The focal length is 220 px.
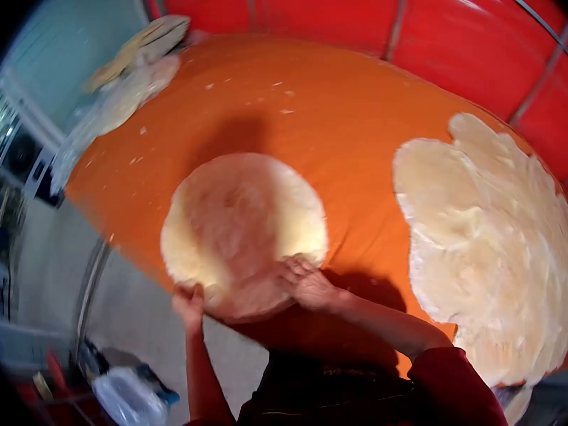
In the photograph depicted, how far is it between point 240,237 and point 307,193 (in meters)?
0.18

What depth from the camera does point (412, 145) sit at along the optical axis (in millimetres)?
586

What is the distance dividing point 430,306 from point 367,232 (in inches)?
10.23

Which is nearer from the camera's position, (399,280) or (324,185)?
(399,280)

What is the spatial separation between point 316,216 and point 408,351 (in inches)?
13.13

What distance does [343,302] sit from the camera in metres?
0.36

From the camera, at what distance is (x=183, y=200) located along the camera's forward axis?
0.50 metres

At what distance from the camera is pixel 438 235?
0.48 meters

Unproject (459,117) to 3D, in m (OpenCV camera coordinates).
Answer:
(0.734, -0.413, 0.632)

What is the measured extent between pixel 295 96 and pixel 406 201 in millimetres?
509

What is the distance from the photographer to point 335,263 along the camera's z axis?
1.548 feet

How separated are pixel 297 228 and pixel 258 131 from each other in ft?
1.17

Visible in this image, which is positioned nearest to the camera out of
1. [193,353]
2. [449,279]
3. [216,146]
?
[193,353]

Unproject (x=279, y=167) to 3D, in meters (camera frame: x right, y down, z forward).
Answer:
(-0.012, -0.108, 0.516)

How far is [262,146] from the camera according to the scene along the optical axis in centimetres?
62.8

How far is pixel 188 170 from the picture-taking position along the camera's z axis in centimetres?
58.1

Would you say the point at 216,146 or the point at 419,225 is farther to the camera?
the point at 216,146

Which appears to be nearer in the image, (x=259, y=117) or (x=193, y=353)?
(x=193, y=353)

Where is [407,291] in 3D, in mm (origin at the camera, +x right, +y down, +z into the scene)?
(292, 188, 436)

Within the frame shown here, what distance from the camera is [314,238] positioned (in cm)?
46.7

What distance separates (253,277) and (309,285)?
0.13 meters

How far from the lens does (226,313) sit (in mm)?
398

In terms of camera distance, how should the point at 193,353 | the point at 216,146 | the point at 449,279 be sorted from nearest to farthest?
the point at 193,353
the point at 449,279
the point at 216,146
